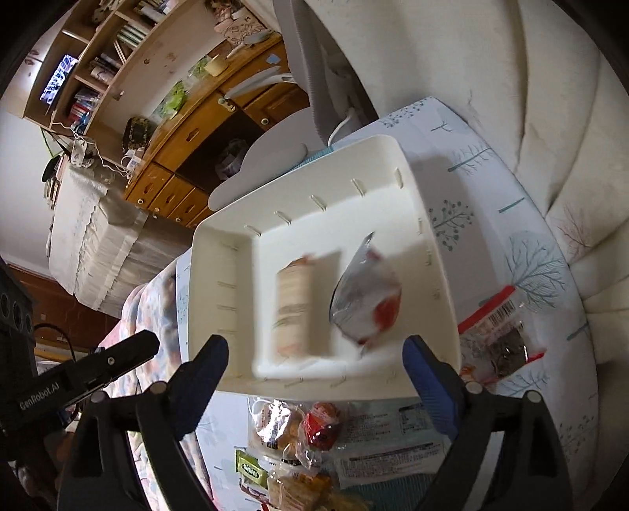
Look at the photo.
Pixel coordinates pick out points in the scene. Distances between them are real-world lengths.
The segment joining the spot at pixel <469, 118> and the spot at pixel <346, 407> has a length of 0.40 m.
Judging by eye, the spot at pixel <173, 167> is 0.99 m from the camera.
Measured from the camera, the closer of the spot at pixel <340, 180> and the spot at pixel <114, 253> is the spot at pixel <340, 180>.
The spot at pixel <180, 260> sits 0.52 m from the camera.
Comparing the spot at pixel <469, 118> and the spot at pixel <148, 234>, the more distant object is the spot at pixel <148, 234>.
